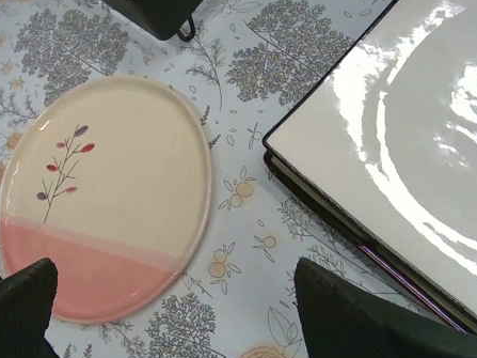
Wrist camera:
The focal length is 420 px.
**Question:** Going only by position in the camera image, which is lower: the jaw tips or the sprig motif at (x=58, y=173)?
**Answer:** In the camera image, the jaw tips appear lower than the sprig motif at (x=58, y=173).

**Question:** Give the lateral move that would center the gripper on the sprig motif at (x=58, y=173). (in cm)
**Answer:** 10.7 centimetres left, roughly.

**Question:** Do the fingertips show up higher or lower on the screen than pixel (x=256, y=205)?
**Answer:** The fingertips are lower in the image.

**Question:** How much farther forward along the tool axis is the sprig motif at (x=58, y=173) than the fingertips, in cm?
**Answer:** 18.9 centimetres along the approach axis.

